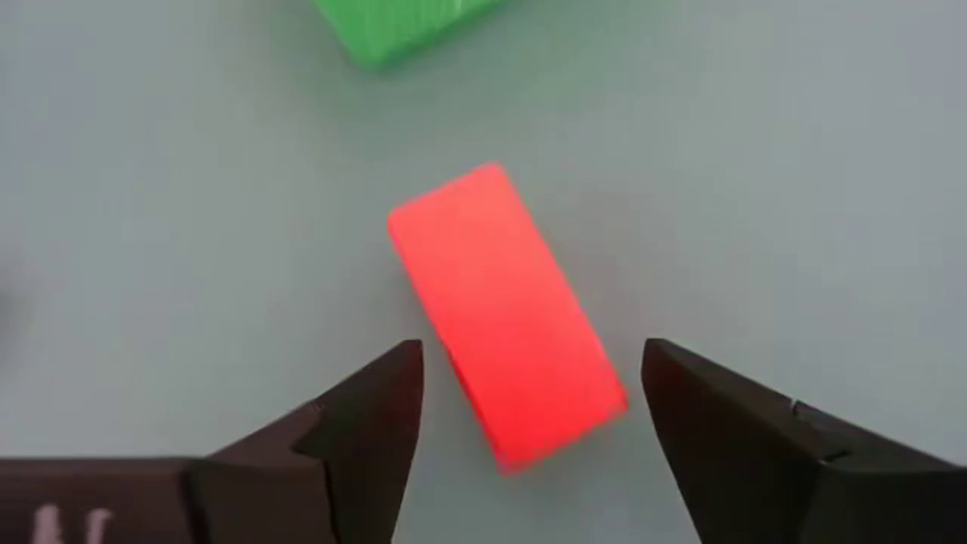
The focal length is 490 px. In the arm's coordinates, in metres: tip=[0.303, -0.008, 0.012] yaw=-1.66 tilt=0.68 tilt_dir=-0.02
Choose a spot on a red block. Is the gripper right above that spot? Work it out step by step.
Red block: at (506, 309)
Going straight down, the gripper lands at: (532, 357)
Gap right in the picture ~ -0.006 m
Gap up in the picture ~ 0.009 m
Picture right, in the arm's axes = (cos(yaw), sin(yaw)) = (cos(-1.66), sin(-1.66)) = (-0.089, -0.996)
Picture up, in the arm's axes = (-sin(yaw), cos(yaw)) = (0.996, -0.089)
Move = gap right * picture right + gap up * picture up = -0.006 * (-0.089, -0.996) + 0.009 * (0.996, -0.089) = (0.009, 0.005) m
New position = tip + move = (0.303, -0.008) + (0.009, 0.005) = (0.312, -0.003) m
Length of the move = sqrt(0.009**2 + 0.005**2) = 0.010 m
Lined up (within 0.02 m)? 0.010 < 0.02, so yes
